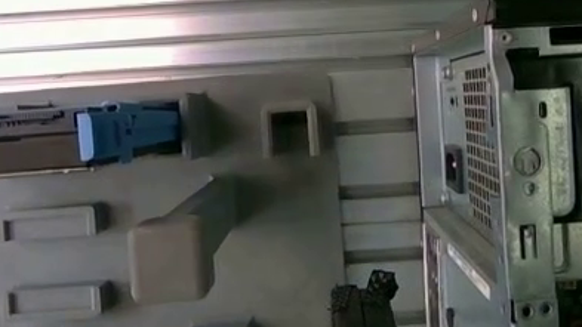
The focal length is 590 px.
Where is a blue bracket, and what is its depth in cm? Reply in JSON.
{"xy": [113, 132], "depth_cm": 21.2}
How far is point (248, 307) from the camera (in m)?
0.35
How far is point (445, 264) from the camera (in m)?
0.30
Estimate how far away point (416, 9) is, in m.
0.37
